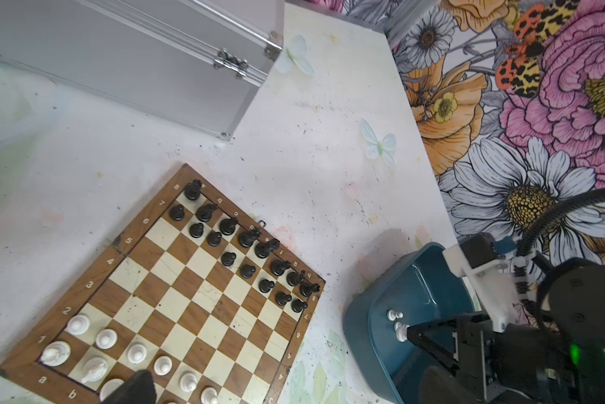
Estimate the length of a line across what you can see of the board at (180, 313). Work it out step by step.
Real size ≈ 23.7 cm
Edge pixels: (88, 267), (289, 369)
Apparent size = √((289 − 88)² + (369 − 267)²) = 225 px
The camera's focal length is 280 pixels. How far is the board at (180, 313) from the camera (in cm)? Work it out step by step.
Depth = focal length × real size / apparent size = 280 × 23.7 / 225 = 29.5 cm
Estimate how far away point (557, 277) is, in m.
0.217
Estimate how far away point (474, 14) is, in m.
0.597
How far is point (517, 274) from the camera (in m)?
0.269
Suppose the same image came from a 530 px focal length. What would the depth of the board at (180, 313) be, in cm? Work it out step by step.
Depth = focal length × real size / apparent size = 530 × 23.7 / 225 = 55.8 cm
